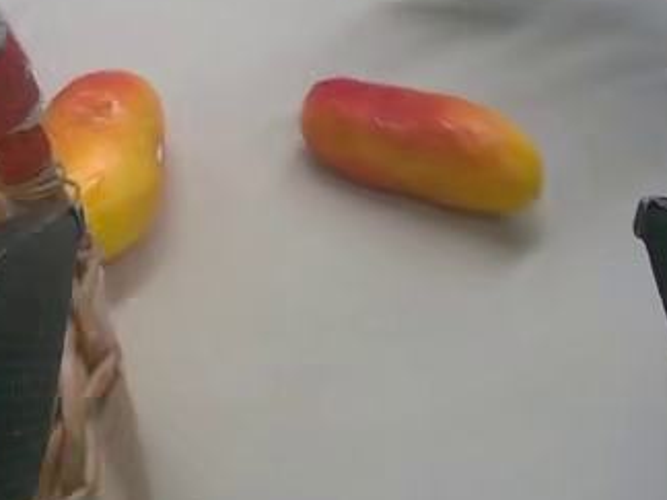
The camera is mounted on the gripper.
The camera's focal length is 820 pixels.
The camera's distance to point (x=361, y=192) comes out to thirty-six centimetres.
Point (x=75, y=237) lies at roughly ten centimetres from the camera.
Relative to the camera, point (x=624, y=110) sits at a depth of forty-one centimetres.
The distance separating point (x=383, y=186) and point (x=443, y=161) is roughly three centimetres.
Between point (x=443, y=161) and point (x=554, y=70), the one that comes first in depth is point (x=443, y=161).
The range from the camera to point (x=363, y=163) is thirty-six centimetres.
Seen from the camera, point (x=383, y=186) lies at a depth of thirty-six centimetres.
